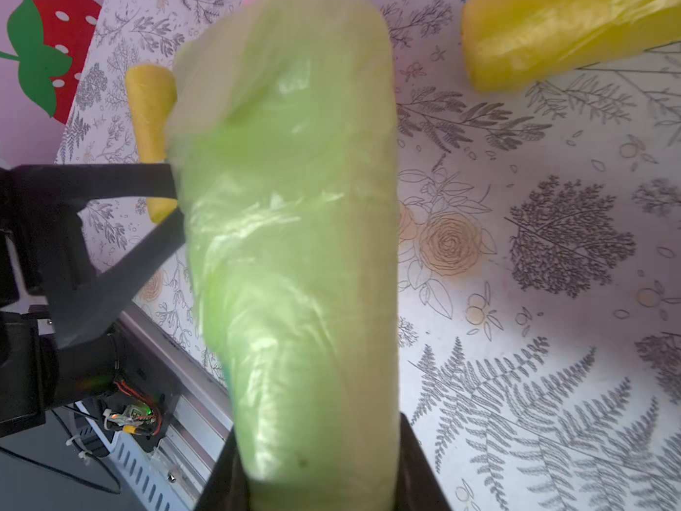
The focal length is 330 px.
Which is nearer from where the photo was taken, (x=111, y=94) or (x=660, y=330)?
(x=660, y=330)

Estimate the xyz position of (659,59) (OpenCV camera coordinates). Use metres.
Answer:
(0.169, -0.097, 0.184)

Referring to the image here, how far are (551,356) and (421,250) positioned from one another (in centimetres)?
9.1

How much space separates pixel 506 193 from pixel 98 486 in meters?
0.459

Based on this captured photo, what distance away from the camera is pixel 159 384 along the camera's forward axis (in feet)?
0.978

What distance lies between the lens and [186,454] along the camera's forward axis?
291mm

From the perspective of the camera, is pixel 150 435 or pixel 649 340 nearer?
pixel 649 340

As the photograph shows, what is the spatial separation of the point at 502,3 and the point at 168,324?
34.5 centimetres

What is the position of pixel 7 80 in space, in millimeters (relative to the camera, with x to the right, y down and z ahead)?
(-438, -214, 396)

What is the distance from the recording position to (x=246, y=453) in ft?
0.236

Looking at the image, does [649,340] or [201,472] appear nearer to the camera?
[649,340]

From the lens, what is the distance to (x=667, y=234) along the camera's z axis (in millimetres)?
178

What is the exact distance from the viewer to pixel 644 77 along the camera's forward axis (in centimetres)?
18.6

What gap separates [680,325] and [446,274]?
0.362ft

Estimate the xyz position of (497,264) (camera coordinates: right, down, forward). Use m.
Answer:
(0.095, 0.004, 0.207)

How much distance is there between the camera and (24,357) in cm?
24.2

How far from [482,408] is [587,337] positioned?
0.068m

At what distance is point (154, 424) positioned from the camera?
29.4cm

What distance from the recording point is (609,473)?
182 millimetres

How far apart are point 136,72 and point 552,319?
14.34 inches

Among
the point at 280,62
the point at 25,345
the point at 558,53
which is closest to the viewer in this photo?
the point at 280,62

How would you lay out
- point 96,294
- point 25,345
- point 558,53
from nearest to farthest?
point 96,294 < point 558,53 < point 25,345

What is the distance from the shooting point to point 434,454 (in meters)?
0.214
